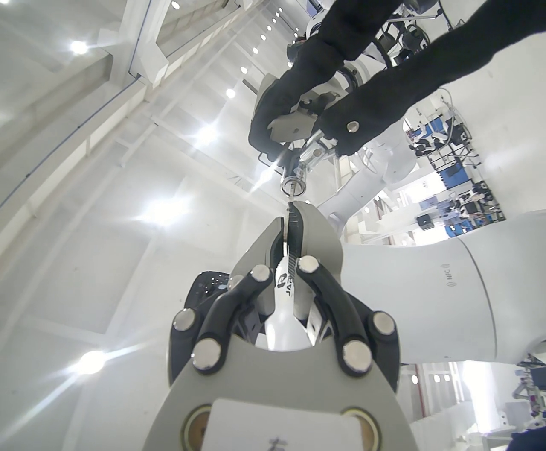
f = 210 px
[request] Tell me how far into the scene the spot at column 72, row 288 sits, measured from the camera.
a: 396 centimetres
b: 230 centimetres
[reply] b
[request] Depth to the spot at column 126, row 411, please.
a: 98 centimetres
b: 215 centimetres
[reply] b
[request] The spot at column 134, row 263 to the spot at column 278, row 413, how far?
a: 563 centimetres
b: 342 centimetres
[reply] b
